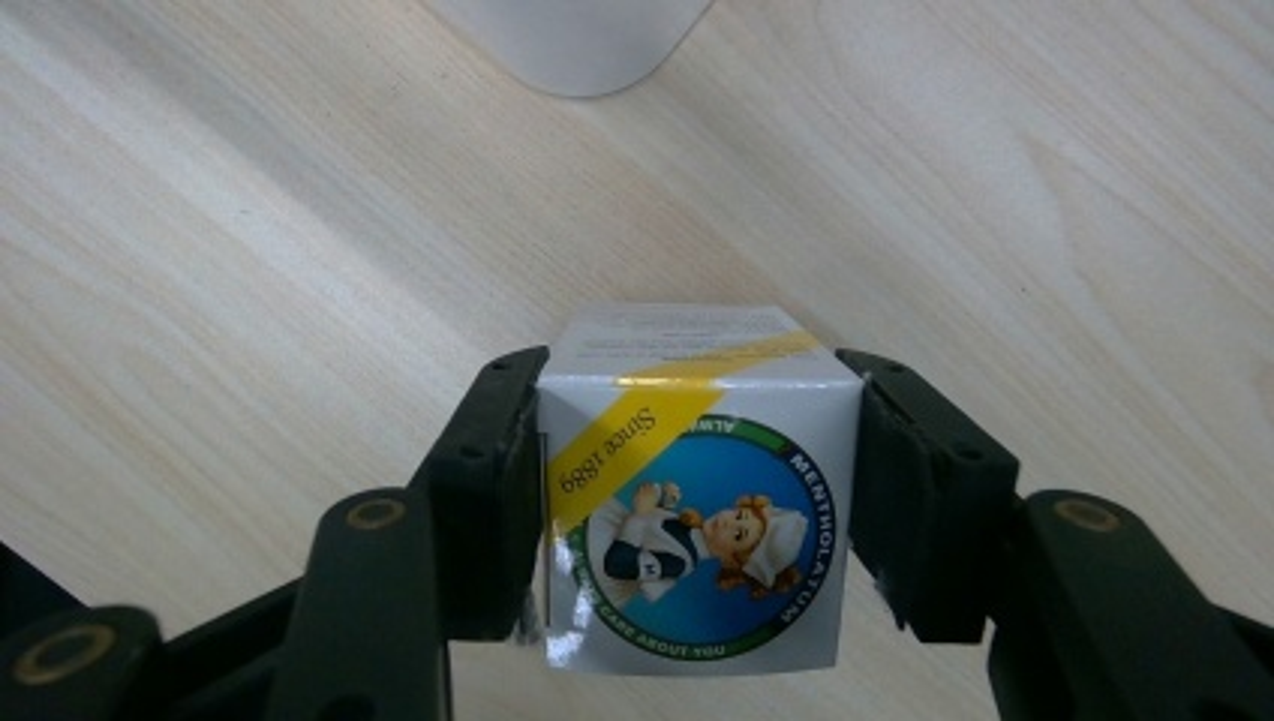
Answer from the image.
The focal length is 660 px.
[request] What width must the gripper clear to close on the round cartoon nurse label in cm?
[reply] 3.2 centimetres
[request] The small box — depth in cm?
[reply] 7.8 centimetres
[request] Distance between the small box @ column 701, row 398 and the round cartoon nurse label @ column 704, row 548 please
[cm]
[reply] 1.9 centimetres
